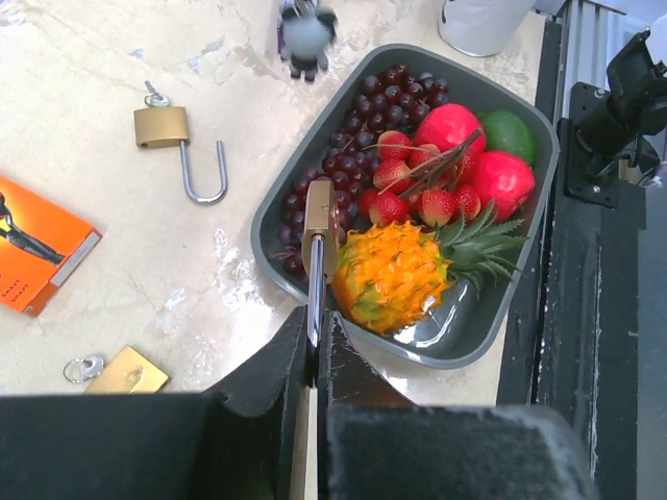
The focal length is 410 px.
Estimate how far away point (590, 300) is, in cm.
46.8
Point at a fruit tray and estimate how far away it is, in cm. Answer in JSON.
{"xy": [456, 332], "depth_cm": 42.4}
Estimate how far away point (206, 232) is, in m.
0.436
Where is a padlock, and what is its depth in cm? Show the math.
Location: (161, 127)
Opposite edges: (136, 129), (188, 125)
Size in the image = √((188 − 136)² + (129 − 125)²) = 52 px
Physical size ≈ 5.6 cm
Distance from the camera = focal length × physical size ÷ size in the image = 410 × 5.6 ÷ 52 = 44.2 cm
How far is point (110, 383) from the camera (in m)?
0.356
